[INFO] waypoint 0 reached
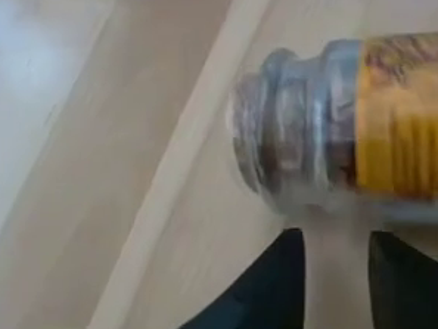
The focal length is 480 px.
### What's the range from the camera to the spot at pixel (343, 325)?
Approx. 116 millimeters.

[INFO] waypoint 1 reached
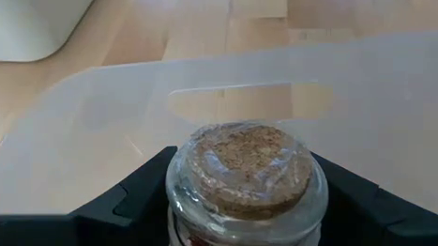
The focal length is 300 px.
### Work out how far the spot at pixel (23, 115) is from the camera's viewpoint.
Approx. 189 millimeters.

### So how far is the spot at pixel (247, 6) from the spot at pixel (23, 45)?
Approx. 172 millimeters.

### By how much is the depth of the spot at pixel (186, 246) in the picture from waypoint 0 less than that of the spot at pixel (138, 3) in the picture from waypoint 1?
111 millimeters.

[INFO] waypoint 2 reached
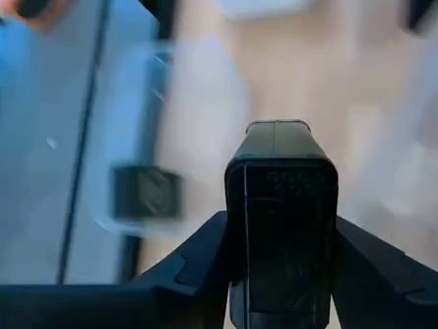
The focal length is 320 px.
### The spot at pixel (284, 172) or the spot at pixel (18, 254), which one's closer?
The spot at pixel (284, 172).

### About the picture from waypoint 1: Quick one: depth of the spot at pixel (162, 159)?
Approx. 92 millimeters.

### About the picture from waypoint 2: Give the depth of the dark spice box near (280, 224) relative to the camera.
Approx. 83 millimeters.

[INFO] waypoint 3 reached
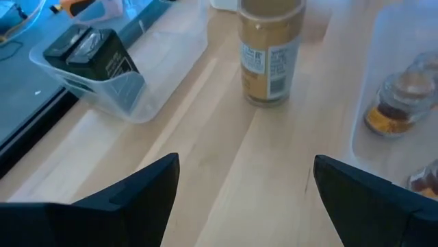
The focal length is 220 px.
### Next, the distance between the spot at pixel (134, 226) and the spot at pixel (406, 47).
Approx. 377 millimeters.

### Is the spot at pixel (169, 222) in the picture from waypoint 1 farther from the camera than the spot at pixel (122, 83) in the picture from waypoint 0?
No.

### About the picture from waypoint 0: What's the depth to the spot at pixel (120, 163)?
Approx. 159 millimeters.

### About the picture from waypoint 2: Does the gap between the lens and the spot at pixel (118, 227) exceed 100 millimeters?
Yes.

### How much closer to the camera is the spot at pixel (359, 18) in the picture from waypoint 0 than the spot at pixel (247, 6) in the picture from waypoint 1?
94 millimeters.

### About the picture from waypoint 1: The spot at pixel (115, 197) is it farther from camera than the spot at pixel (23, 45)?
No.

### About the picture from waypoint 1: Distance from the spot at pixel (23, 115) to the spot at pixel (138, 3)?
Approx. 129 millimeters.

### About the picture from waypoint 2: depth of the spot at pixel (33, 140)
Approx. 1965 millimeters.

